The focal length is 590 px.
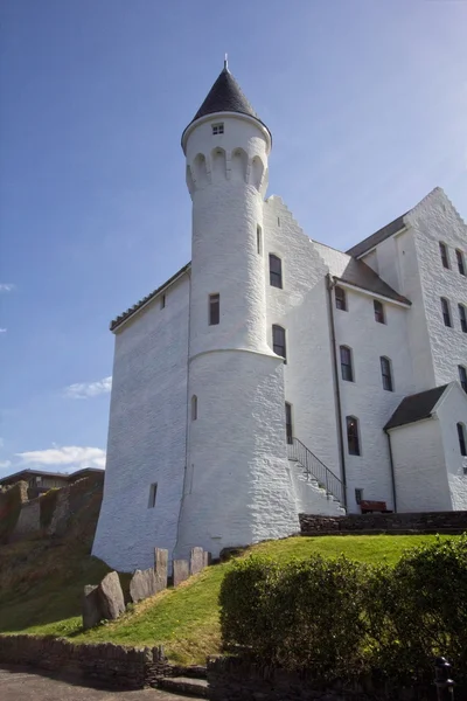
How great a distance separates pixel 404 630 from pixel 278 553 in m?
10.5

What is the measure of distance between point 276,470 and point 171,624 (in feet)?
29.0

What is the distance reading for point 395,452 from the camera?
27281 millimetres

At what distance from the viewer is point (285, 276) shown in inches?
1069

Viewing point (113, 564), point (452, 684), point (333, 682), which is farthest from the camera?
point (113, 564)

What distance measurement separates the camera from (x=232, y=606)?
1024 cm

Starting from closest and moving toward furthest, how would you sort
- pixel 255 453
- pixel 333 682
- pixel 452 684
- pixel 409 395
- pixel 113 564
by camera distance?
1. pixel 452 684
2. pixel 333 682
3. pixel 255 453
4. pixel 113 564
5. pixel 409 395

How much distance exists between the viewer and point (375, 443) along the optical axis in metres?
27.2

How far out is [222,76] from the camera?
2844cm

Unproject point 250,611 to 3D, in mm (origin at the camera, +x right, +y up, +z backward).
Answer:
(283, -4359, -9883)

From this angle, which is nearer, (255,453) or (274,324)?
(255,453)

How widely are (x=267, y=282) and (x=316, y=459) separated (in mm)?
8021

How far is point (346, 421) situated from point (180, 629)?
1517 centimetres

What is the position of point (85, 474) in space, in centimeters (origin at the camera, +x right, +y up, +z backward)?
(-1178, -992, -4719)

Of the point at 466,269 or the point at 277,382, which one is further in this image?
the point at 466,269

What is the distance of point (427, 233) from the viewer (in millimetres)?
33375

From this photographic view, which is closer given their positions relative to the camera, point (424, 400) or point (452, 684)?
point (452, 684)

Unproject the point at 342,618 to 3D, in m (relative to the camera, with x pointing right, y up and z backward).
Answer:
(1.55, -3.79, -8.38)

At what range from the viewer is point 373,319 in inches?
1174

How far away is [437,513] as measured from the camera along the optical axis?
2003 cm

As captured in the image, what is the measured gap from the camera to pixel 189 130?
88.7 ft

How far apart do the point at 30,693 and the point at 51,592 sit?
1200 cm

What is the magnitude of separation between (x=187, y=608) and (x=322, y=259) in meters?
19.1
